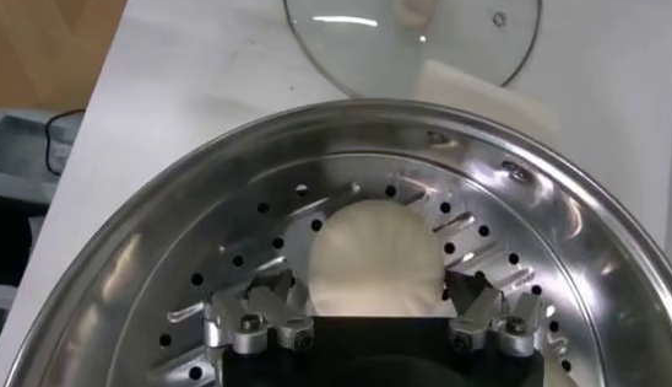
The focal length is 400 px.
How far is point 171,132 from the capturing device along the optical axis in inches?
15.59

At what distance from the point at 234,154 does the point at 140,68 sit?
293mm

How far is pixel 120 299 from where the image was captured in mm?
206

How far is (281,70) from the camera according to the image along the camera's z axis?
16.16 inches

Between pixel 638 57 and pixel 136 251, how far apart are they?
0.53m

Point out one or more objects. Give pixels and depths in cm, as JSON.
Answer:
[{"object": "baozi", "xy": [370, 257], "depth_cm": 23.3}]

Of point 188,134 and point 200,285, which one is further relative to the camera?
point 188,134

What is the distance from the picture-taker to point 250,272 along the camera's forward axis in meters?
0.24

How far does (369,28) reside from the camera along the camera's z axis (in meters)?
0.42

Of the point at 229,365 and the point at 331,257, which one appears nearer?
the point at 229,365

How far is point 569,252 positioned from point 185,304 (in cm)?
22.2

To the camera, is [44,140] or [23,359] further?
[44,140]

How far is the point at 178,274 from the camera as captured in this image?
23.2 cm

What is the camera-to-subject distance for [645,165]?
0.42m

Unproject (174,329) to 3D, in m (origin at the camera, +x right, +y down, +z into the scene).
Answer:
(-0.091, 0.077, 0.231)

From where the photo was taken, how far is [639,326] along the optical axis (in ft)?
0.64

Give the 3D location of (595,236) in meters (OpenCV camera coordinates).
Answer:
(0.129, 0.021, 0.195)

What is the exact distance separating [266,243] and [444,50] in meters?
0.30
